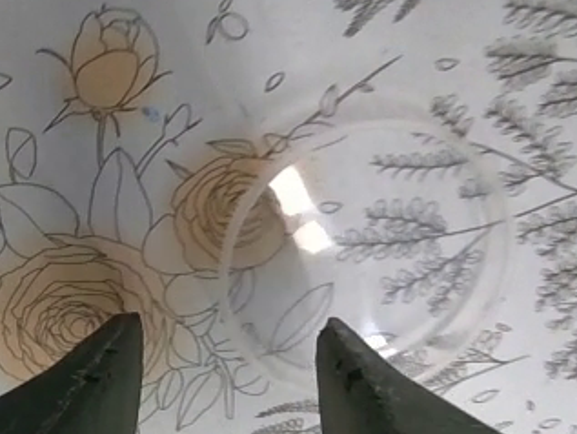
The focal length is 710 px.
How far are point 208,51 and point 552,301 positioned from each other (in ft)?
0.342

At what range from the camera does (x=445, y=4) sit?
0.144 m

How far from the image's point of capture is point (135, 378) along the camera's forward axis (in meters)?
0.137

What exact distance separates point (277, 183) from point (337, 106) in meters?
0.020

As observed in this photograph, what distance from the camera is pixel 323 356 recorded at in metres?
0.142

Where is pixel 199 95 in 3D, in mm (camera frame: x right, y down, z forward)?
(-17, -23, 138)

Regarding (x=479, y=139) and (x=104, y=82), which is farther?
(x=479, y=139)

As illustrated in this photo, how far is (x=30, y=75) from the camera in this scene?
0.422ft

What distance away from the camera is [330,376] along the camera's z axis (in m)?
0.132

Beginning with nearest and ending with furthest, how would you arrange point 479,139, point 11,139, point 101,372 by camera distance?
point 101,372 → point 11,139 → point 479,139

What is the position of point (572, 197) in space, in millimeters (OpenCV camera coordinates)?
(65, -4, 168)

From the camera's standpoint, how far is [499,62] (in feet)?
0.495

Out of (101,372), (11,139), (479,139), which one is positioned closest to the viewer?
(101,372)

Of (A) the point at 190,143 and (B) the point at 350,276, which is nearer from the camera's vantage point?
(A) the point at 190,143

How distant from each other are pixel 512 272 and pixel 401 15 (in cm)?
6.8

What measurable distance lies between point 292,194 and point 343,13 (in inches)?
1.47

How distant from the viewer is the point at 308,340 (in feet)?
0.541

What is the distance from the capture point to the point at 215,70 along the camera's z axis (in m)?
0.137

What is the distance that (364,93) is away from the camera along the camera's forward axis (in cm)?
14.6

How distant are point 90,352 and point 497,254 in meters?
0.098

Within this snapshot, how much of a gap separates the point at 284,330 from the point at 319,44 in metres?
0.064

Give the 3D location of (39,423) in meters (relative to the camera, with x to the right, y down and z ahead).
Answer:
(-0.031, 0.026, 0.085)
